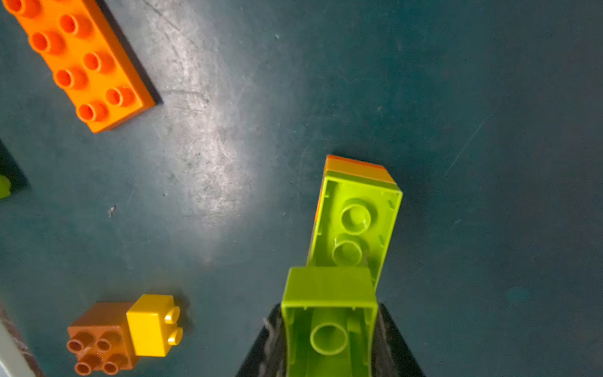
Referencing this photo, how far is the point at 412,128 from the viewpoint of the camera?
5.28 inches

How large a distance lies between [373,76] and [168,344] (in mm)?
199

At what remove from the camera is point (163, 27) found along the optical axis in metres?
0.132

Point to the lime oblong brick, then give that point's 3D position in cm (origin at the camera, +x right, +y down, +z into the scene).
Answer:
[355,224], at (2.4, 1.4, 10.9)

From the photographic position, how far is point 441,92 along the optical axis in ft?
0.417

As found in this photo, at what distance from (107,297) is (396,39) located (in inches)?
9.24

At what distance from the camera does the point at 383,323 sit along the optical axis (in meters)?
0.082

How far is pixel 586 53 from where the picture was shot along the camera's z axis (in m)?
0.114

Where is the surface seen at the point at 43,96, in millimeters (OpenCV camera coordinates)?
(-140, -47, 149)

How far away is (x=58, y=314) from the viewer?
7.66 inches

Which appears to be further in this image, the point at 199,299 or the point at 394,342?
the point at 199,299

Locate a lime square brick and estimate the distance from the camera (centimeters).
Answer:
[328, 325], 9.0 centimeters

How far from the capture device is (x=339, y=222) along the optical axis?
4.36 inches

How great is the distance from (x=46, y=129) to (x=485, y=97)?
244mm

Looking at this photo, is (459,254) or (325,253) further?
(459,254)

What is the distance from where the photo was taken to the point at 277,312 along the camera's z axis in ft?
0.307

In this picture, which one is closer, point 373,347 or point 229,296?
point 373,347

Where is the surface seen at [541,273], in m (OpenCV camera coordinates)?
(0.155, 0.051, 0.152)

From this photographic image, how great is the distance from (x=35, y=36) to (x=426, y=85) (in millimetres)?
189
